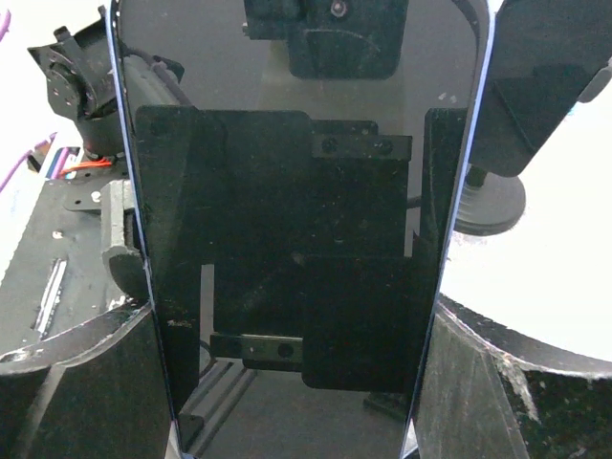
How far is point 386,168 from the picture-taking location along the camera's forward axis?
0.09 meters

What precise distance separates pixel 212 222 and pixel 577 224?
448 millimetres

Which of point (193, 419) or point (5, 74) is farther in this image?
point (5, 74)

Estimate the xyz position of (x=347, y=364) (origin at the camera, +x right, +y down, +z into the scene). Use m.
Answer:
(0.011, 0.035, 0.107)

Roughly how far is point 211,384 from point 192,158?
63 millimetres

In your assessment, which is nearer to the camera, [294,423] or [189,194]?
[189,194]

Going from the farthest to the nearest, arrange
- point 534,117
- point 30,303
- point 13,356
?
point 30,303, point 534,117, point 13,356

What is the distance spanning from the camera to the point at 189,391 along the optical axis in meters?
0.11

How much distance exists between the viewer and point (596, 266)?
39.5cm

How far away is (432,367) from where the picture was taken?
0.10 m

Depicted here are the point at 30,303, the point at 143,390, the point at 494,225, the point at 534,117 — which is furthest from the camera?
the point at 494,225

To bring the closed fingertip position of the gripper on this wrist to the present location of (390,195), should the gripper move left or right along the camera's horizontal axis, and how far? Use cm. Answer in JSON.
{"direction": "right", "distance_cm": 2.3}

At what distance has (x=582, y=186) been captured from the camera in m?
0.46

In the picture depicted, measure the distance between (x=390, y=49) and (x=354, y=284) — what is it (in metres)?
0.05

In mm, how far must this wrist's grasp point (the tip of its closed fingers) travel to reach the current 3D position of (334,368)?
47

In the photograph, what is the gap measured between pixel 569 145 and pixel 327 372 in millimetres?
522

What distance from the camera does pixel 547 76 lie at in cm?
27.4

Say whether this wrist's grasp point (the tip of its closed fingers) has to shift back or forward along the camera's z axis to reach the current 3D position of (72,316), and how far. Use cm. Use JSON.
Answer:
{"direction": "forward", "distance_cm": 20.0}

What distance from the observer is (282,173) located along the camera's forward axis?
0.09 m

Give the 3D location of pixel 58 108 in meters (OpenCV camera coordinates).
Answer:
(-0.242, -0.118, 0.397)

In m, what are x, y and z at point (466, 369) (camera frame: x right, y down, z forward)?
(0.033, 0.029, 0.085)

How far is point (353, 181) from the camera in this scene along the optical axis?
0.09 meters

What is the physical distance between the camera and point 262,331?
0.10 meters

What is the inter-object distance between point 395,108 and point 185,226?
5.2 centimetres

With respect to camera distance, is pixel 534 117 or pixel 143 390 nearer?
pixel 143 390

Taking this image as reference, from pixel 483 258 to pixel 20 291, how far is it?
427mm

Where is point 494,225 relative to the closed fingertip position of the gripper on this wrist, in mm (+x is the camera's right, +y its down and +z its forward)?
(194, -22, 268)
